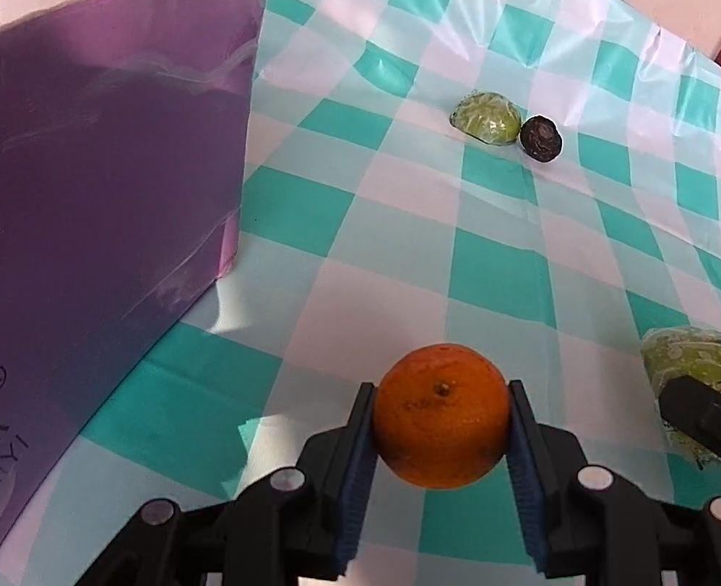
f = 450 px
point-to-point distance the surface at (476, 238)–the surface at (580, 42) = 30.7 cm
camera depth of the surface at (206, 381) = 14.6 cm
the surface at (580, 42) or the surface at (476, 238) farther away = the surface at (580, 42)
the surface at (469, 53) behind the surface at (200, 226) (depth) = 25.2 cm
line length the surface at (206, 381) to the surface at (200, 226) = 5.2 cm
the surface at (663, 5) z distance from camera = 54.8 cm
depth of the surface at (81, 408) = 11.5 cm
